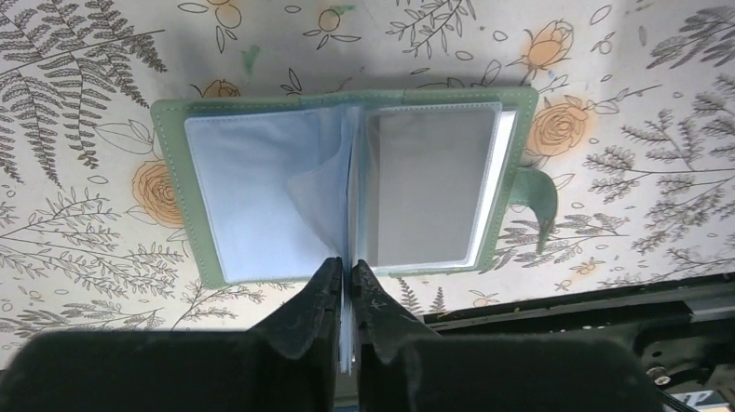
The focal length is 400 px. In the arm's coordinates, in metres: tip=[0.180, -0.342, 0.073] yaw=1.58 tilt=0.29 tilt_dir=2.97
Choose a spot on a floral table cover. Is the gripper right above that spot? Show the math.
Floral table cover: pixel (66, 72)
Going straight down, the gripper lands at: (340, 185)
Error right in the picture ≈ -0.113 m
Error up in the picture ≈ 0.056 m
Picture right, in the arm's axes = (cos(yaw), sin(yaw)) = (cos(1.58), sin(1.58)) = (-0.009, 1.000)
Picture up, in the arm's axes = (-sin(yaw), cos(yaw)) = (-1.000, -0.009)
Move = error right × picture right + error up × picture up = -0.113 × (-0.009, 1.000) + 0.056 × (-1.000, -0.009) = (-0.055, -0.114) m
Goal = tip + move = (0.180, -0.342) + (-0.055, -0.114) = (0.125, -0.456) m
Distance to move = √((-0.055)² + (-0.114)²) = 0.127 m
Lined up (within 0.02 m)? 0.127 ≥ 0.02, so no
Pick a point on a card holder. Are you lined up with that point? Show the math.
Card holder: pixel (170, 152)
Going straight down, the gripper lands at: (340, 185)
Error right in the picture ≈ -0.079 m
Error up in the picture ≈ 0.020 m
Picture right, in the arm's axes = (cos(yaw), sin(yaw)) = (cos(1.58), sin(1.58)) = (-0.009, 1.000)
Picture up, in the arm's axes = (-sin(yaw), cos(yaw)) = (-1.000, -0.009)
Move = error right × picture right + error up × picture up = -0.079 × (-0.009, 1.000) + 0.020 × (-1.000, -0.009) = (-0.019, -0.079) m
Goal = tip + move = (0.180, -0.342) + (-0.019, -0.079) = (0.161, -0.421) m
Distance to move = √((-0.019)² + (-0.079)²) = 0.081 m
Lined up (within 0.02 m)? 0.081 ≥ 0.02, so no
